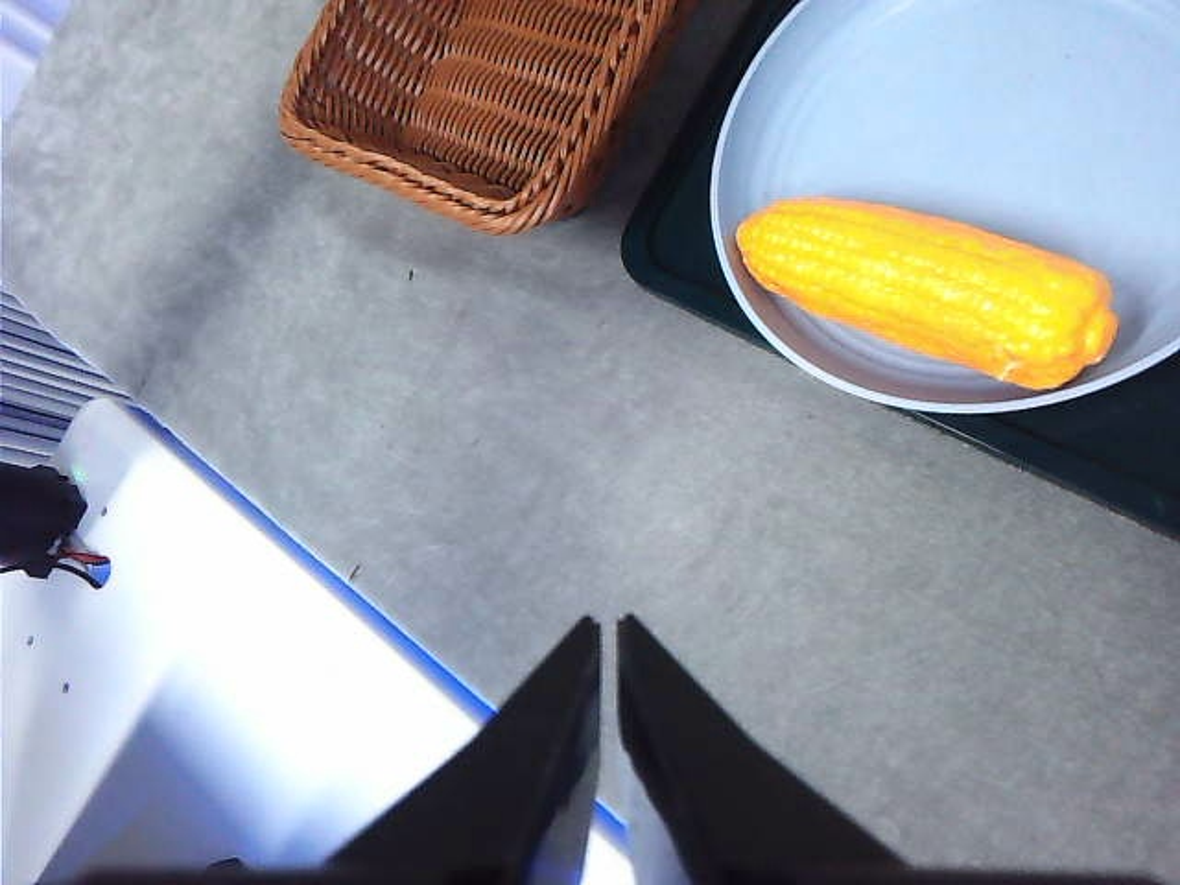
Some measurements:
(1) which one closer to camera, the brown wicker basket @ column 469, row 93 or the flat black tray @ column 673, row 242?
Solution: I'd say the flat black tray.
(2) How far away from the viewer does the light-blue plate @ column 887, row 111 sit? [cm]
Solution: Depth: 34.0 centimeters.
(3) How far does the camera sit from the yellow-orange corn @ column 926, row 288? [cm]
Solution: It's 27.7 centimeters away.
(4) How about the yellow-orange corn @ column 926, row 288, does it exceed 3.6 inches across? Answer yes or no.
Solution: no
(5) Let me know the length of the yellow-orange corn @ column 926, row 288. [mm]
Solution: I'd put the yellow-orange corn @ column 926, row 288 at 135 millimeters.
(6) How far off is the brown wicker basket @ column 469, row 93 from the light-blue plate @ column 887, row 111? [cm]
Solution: approx 21.2 centimeters
